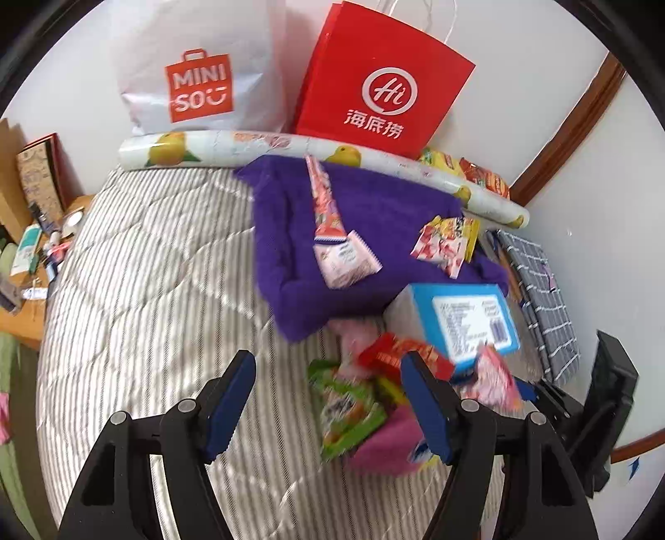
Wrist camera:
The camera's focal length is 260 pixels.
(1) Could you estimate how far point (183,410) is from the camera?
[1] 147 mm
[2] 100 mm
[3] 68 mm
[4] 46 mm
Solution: 3
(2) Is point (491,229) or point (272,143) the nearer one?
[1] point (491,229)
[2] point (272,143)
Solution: 2
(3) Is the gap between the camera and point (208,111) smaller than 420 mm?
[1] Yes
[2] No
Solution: 1
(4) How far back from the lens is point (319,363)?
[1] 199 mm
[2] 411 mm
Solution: 1
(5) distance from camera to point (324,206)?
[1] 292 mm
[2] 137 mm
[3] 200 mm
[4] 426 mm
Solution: 1
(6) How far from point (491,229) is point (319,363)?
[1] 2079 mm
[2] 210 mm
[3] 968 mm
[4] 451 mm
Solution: 4
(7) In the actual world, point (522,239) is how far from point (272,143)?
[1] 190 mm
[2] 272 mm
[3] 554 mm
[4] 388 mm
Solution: 3
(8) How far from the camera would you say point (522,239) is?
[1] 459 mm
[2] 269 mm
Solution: 1
